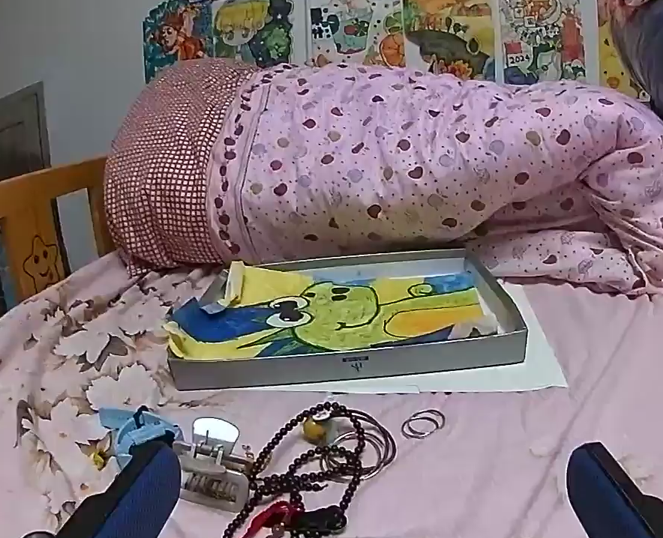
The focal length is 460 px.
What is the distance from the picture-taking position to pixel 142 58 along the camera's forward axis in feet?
4.31

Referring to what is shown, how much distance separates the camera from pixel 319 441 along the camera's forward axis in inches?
13.42

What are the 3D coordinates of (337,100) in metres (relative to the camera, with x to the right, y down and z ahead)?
(0.005, -0.265, 0.689)

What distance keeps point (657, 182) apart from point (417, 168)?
0.32m

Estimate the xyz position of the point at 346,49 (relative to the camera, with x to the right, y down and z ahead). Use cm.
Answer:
(3.1, -63.9, 123.5)

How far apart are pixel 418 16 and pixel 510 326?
1073 millimetres

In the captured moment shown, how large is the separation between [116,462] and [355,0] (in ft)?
4.25

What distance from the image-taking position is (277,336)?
51.5 cm

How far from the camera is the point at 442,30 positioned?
1175 millimetres

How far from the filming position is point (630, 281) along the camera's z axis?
0.49 m

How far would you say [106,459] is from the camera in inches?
12.48

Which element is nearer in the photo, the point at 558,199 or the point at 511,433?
the point at 511,433

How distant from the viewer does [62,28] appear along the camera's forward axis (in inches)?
51.48

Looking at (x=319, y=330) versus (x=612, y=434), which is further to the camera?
(x=319, y=330)

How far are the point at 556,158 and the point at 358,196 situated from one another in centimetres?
26.0

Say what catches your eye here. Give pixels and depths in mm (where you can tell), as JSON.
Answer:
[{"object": "frog drawing", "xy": [352, 313], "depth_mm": 551}, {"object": "dark bead necklace", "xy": [307, 467]}, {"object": "grey tray", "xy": [352, 368], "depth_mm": 412}, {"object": "metal hair clip", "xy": [213, 467], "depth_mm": 276}, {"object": "thin bangles", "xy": [424, 424]}]

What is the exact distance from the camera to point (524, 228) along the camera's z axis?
618 millimetres

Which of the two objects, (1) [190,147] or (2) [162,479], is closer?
(2) [162,479]
